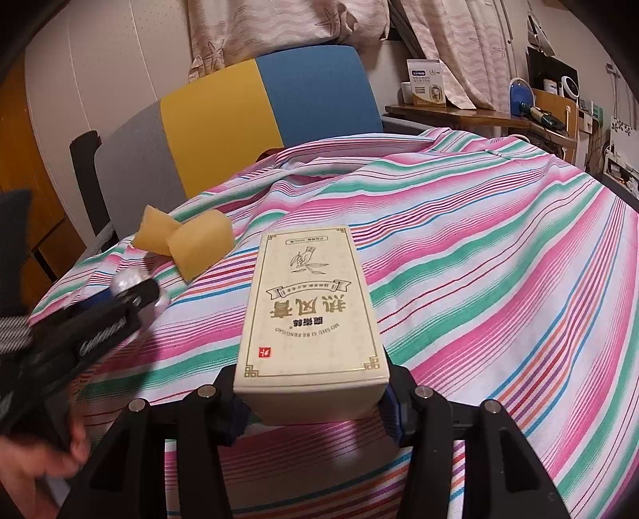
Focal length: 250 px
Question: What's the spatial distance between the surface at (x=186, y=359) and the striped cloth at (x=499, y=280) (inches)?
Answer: 9.0 in

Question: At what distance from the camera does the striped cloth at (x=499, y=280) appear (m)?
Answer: 0.141 m

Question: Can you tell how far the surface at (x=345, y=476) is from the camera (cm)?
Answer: 8.1 cm

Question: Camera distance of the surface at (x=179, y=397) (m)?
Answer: 0.124 m

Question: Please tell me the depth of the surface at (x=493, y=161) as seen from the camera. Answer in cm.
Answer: 29.9 cm

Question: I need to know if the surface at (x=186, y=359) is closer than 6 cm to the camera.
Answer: no

